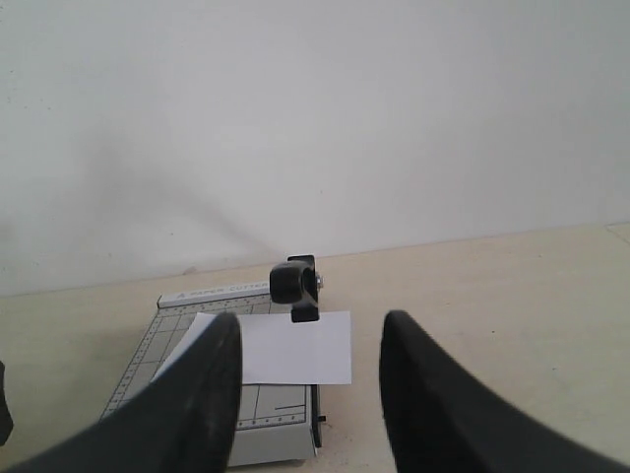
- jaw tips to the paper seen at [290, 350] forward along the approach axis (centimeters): 28.3
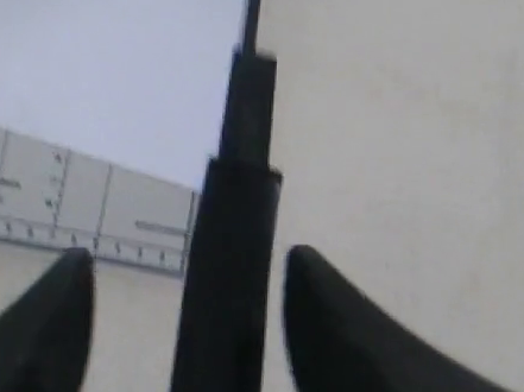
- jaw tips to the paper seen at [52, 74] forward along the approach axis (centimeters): 17.4
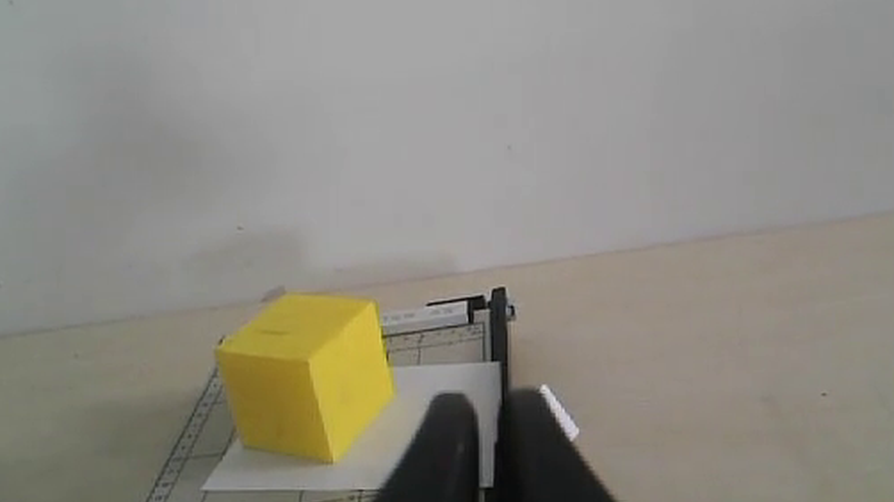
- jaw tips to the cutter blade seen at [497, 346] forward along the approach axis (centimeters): 36.2
